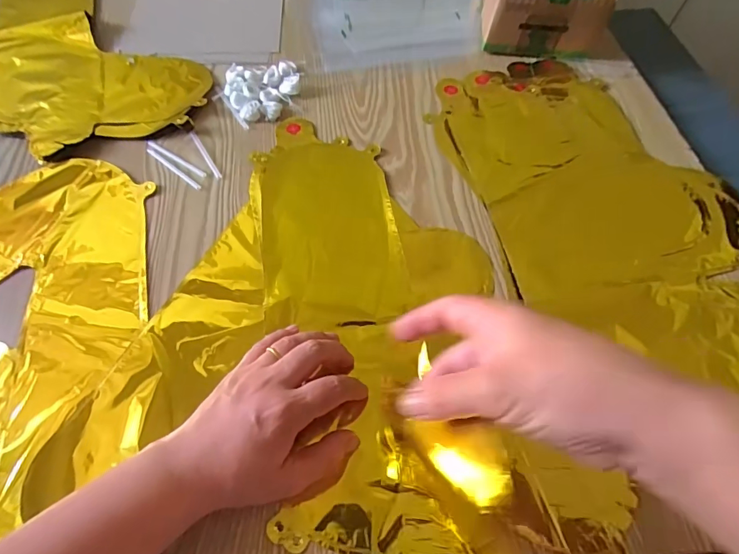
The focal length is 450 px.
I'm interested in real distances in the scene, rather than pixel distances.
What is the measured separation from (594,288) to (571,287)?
0.02 metres

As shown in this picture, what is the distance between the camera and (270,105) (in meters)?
0.49

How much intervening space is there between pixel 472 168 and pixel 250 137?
0.24 metres

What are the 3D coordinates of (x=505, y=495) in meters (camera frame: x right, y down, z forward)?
(0.088, 0.144, 0.306)

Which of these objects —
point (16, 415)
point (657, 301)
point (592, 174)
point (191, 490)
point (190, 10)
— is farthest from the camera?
point (190, 10)

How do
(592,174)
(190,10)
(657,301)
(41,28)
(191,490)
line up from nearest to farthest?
(191,490) → (657,301) → (592,174) → (41,28) → (190,10)

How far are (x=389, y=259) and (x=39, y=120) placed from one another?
1.366 ft

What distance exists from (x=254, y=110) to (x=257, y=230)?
0.16 meters

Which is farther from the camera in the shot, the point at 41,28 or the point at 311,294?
the point at 41,28

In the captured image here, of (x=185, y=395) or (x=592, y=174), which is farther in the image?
(x=592, y=174)

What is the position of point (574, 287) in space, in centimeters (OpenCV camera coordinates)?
(16.6, 0.9, 38.6)

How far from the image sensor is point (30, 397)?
322 millimetres

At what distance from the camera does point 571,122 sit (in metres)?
0.49

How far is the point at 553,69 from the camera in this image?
55.3 centimetres

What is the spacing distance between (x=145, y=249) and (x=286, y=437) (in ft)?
0.77

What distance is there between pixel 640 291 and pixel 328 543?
1.036 ft

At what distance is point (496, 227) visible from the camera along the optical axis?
42.4cm

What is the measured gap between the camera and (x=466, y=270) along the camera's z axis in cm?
39.6

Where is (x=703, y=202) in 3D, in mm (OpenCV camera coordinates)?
(307, -69, 448)

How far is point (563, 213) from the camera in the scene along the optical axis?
427 millimetres

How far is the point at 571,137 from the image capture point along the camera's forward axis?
1.584ft

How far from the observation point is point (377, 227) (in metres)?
0.42

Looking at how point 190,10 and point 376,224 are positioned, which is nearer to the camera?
point 376,224
